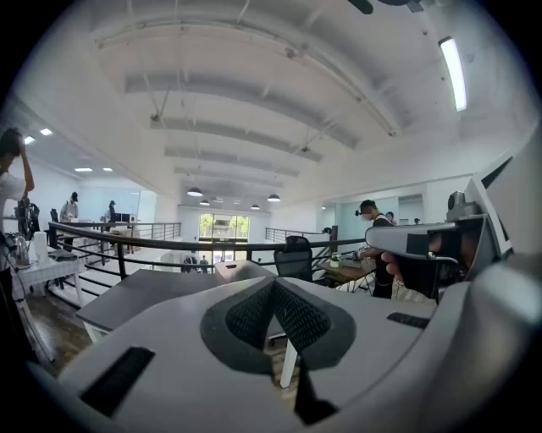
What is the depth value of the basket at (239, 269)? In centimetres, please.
70.7 cm, roughly.

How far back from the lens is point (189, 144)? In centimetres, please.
That's 341.3 cm.

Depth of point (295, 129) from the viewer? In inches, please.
The depth is 116.5 in.

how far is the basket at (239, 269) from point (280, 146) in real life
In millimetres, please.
3873 mm

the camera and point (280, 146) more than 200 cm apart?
Yes.

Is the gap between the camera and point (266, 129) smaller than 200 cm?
No.

